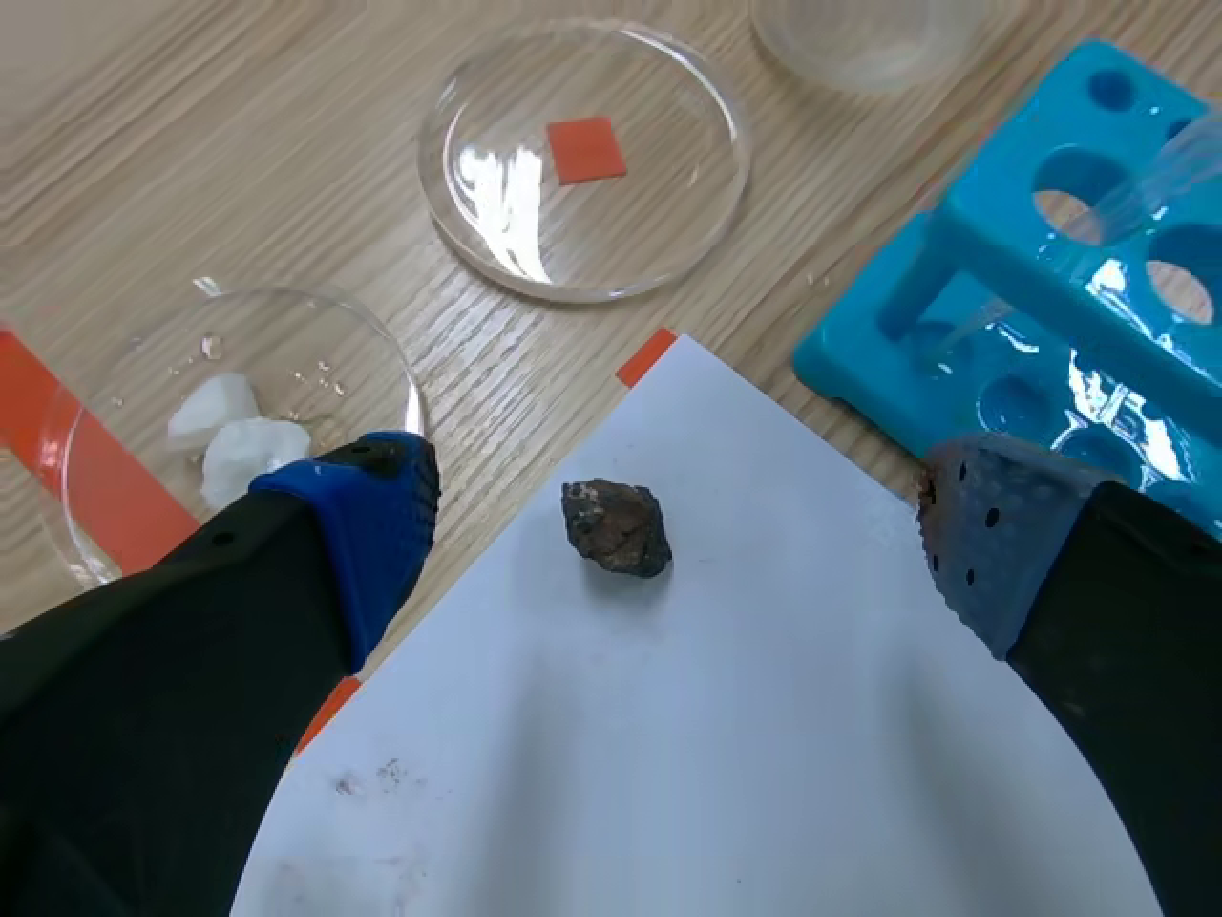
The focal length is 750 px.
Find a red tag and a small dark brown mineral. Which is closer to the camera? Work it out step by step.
Red tag: at (583, 155), depth: about 21.3 cm
Small dark brown mineral: at (615, 526), depth: about 16.1 cm
Depths: 16.1 < 21.3
Closer to the camera: small dark brown mineral
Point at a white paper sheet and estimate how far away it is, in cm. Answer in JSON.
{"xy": [764, 767], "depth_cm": 16.6}
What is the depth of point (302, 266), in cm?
20.4
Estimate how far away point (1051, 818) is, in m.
0.163
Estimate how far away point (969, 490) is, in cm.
10.2
